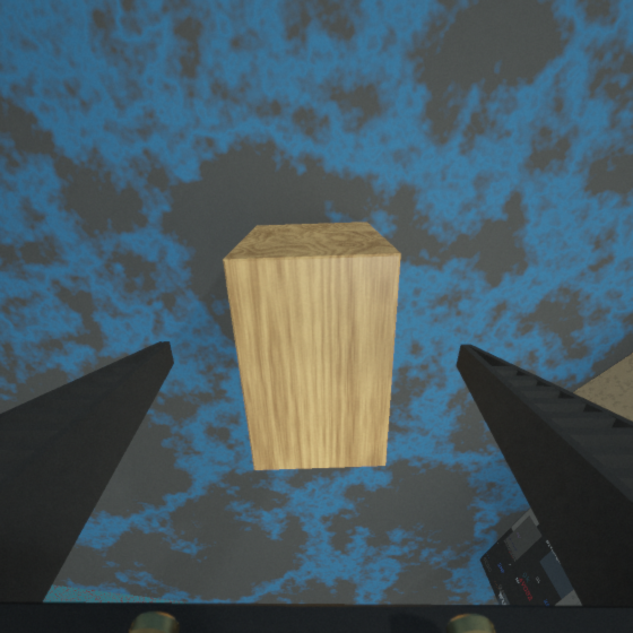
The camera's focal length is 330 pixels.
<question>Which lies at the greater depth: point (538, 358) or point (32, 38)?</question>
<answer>Point (538, 358), by depth.</answer>
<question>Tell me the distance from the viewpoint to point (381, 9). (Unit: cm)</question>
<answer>Somewhere near 11.6 centimeters.</answer>
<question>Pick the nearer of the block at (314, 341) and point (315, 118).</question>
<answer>The block at (314, 341) is closest.</answer>
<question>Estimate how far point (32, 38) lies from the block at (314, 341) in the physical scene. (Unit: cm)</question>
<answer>About 14.9 centimeters apart.</answer>
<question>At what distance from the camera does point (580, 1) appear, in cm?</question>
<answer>Estimated at 11.6 centimeters.</answer>
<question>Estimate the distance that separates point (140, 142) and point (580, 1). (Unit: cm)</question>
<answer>Around 16.9 centimeters, point to point.</answer>
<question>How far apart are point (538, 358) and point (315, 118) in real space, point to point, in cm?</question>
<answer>It's about 16.2 centimeters.</answer>
